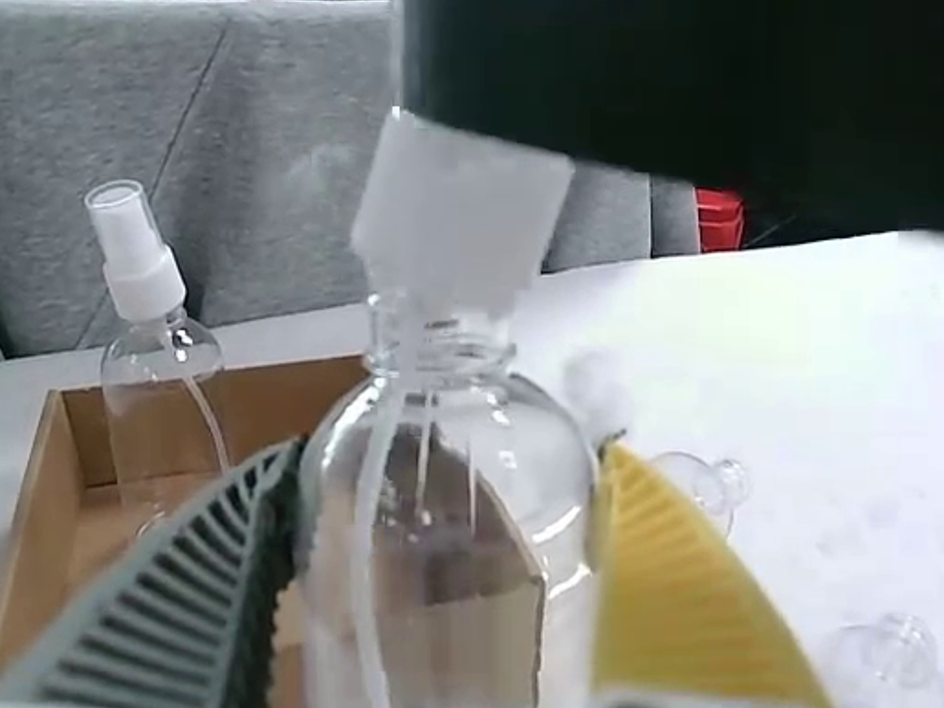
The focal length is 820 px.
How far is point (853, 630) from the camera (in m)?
0.283
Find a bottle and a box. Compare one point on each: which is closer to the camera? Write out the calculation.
Bottle: pixel (153, 404), depth: about 29.6 cm
Box: pixel (72, 529), depth: about 35.3 cm
Depths: 29.6 < 35.3
Closer to the camera: bottle
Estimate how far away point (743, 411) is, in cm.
41.0
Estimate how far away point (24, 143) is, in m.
0.446
